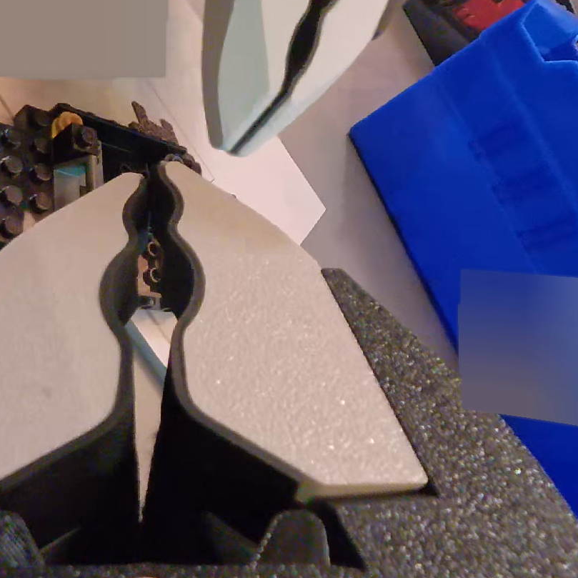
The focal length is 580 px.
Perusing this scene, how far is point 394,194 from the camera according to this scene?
32.1cm

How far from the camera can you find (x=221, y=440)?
0.071 metres

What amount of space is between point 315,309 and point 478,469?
2.9 cm

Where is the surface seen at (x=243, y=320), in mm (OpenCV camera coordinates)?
(-8, 4, 87)

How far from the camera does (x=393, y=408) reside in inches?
3.13

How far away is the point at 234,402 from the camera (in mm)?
75

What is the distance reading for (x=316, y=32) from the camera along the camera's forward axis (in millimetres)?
156

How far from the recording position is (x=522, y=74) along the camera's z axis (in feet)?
0.886

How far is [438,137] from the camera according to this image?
0.980 feet

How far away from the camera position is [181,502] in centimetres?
15.1

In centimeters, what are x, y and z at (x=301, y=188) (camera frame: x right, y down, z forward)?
(0.3, -4.6, 25.9)

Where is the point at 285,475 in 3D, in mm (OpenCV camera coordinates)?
(-2, 20, 69)

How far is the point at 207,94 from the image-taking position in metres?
0.150
